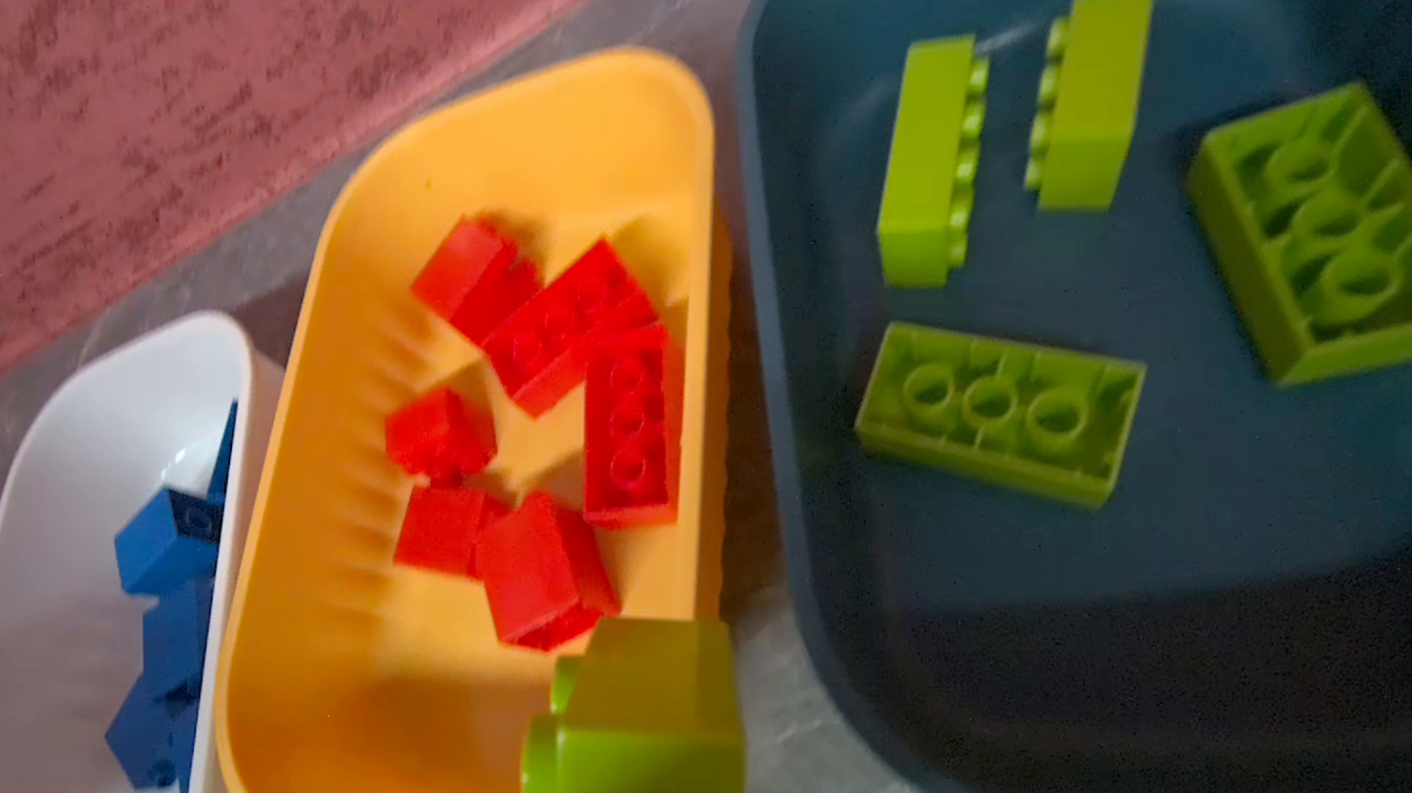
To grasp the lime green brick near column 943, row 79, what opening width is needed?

2.5 centimeters

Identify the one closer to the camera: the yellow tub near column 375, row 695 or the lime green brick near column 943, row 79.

The lime green brick

